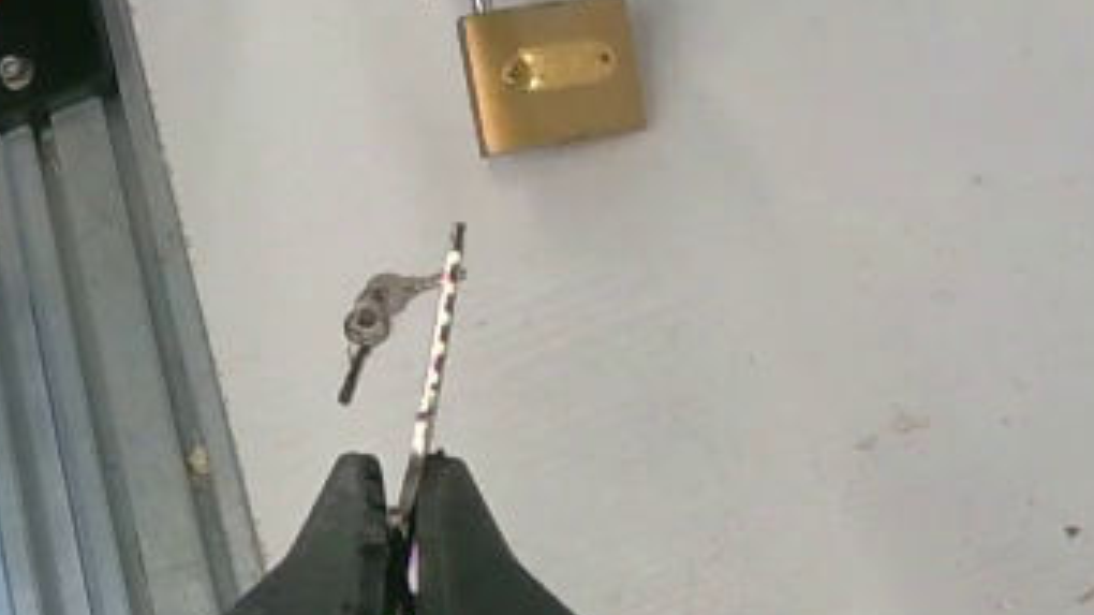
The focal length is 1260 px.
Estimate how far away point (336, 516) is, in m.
0.120
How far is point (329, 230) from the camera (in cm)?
43.6
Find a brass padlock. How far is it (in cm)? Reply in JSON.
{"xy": [555, 75], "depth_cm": 41.2}
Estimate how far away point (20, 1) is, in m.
0.493
